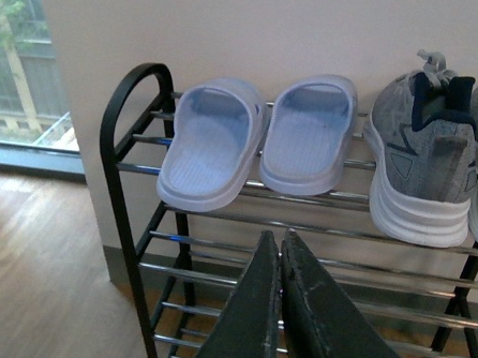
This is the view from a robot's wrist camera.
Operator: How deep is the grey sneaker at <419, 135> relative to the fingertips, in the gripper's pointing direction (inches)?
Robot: Around 8.9 inches forward.
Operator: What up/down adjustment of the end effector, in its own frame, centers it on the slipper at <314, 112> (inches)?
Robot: The up/down offset of the slipper at <314, 112> from the tool axis, in the gripper frame, is 5.6 inches down.
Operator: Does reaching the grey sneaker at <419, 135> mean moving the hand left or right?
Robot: For the grey sneaker at <419, 135>, it's right.
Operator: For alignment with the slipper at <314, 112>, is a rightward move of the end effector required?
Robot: yes
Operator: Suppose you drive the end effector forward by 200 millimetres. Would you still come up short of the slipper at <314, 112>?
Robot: yes
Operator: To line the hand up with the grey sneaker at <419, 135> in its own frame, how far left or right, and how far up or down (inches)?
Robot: It's 5.2 inches right and 3.7 inches down in the gripper's frame.
